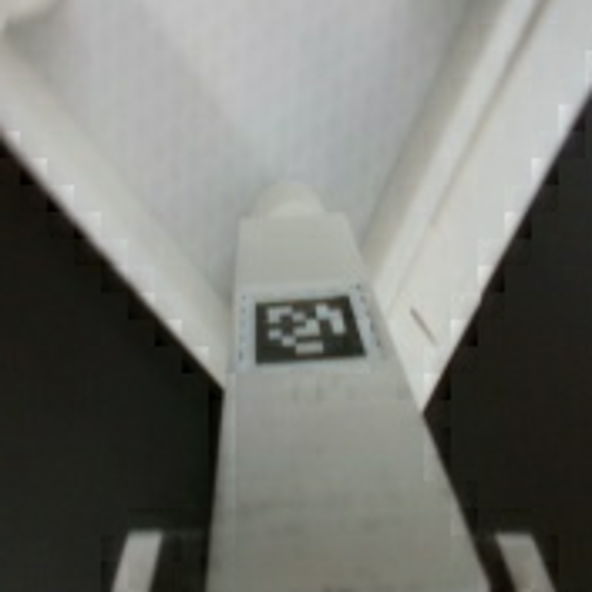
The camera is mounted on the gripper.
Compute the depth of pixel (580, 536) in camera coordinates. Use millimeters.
218 millimeters
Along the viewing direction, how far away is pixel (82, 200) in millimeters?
151 millimeters
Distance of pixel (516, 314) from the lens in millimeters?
199 millimeters
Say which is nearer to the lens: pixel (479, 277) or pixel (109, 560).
pixel (479, 277)
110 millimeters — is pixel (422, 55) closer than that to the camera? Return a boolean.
false
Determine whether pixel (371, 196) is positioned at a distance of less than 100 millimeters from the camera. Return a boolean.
false
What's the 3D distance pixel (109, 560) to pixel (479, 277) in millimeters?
145 millimeters
